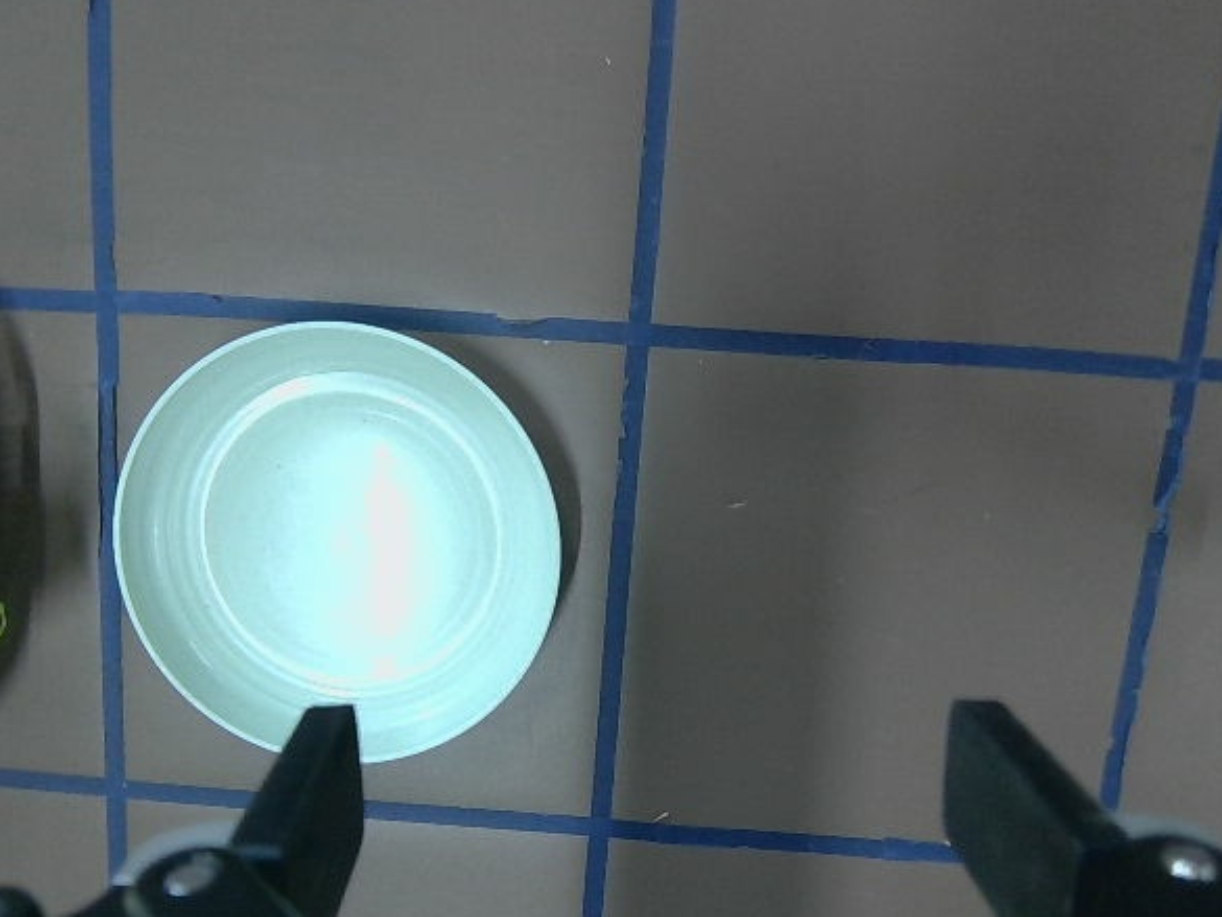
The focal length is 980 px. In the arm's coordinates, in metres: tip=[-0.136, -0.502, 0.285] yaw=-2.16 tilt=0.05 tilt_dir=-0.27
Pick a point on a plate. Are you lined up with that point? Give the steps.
Plate: pixel (339, 521)
Where the gripper would land: (630, 473)
Gap right in the image ~ -0.133 m
Gap up in the image ~ -0.019 m
Image right, in the arm's axes = (cos(yaw), sin(yaw)) = (cos(-2.16), sin(-2.16)) = (-0.556, -0.831)
Image up, in the arm's axes = (-sin(yaw), cos(yaw)) = (0.831, -0.556)
Move = gap right * image right + gap up * image up = -0.133 * (-0.556, -0.831) + (-0.019) * (0.831, -0.556) = (0.058, 0.121) m
Goal = tip + move = (-0.136, -0.502) + (0.058, 0.121) = (-0.078, -0.381) m
Length of the move = sqrt(0.058**2 + 0.121**2) = 0.134 m
Lined up (within 0.02 m)? 0.134 >= 0.02, so no
